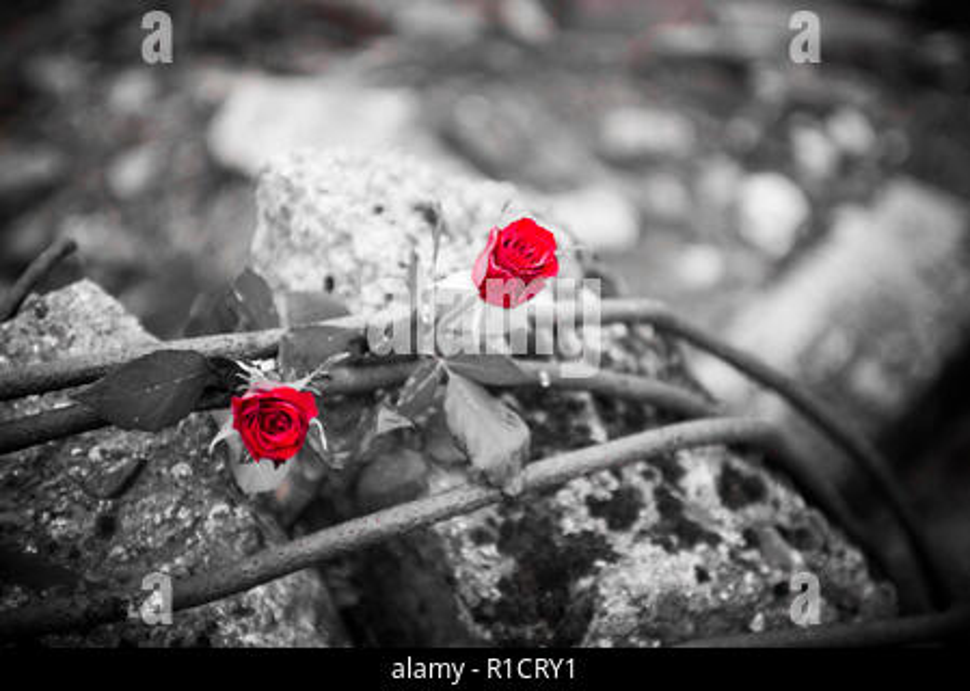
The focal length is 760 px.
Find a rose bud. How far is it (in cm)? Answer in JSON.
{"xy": [515, 264], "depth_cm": 34.3}
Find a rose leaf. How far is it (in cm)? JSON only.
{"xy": [150, 389], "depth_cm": 35.1}
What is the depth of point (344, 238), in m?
0.464
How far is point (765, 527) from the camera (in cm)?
47.3
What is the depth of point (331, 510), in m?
0.452
